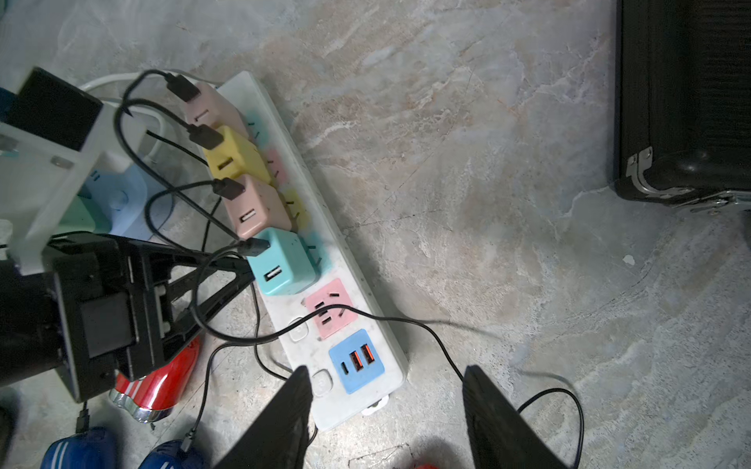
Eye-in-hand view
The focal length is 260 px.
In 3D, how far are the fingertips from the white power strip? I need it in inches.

5.1 inches

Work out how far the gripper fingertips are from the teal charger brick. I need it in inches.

4.2 inches

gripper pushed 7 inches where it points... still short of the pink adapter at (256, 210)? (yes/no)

no

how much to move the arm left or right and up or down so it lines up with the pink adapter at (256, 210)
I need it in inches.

3.5 inches left, then 0.7 inches up

